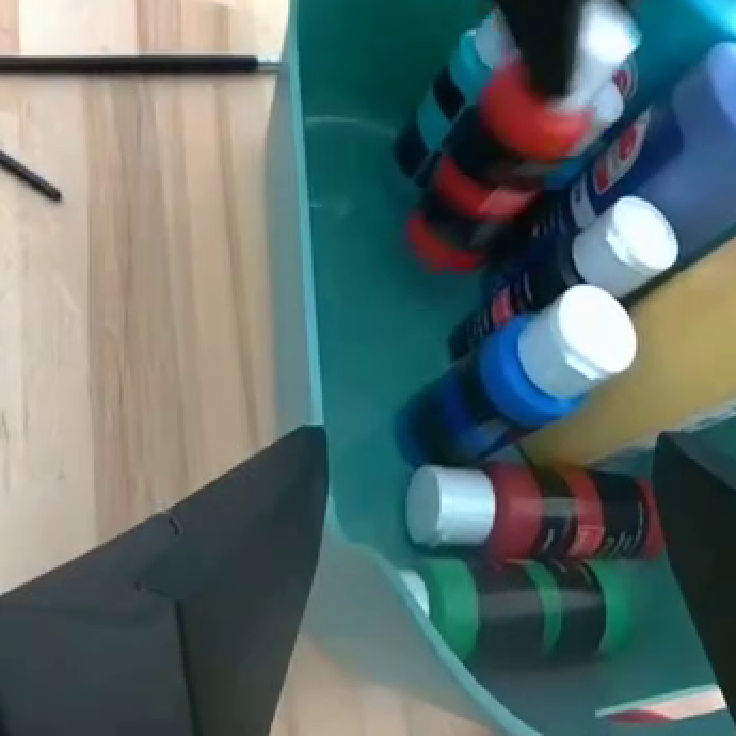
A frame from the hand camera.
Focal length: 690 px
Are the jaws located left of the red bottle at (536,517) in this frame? Yes.
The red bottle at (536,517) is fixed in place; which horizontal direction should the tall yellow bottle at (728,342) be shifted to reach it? Left.
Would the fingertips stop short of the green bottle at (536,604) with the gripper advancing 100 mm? No.
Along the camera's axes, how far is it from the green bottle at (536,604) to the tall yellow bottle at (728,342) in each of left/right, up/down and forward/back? Right 52 mm, then up 85 mm, then back 25 mm.
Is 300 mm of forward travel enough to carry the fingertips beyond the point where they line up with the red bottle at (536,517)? Yes.
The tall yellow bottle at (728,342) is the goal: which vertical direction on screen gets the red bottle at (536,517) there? Up.
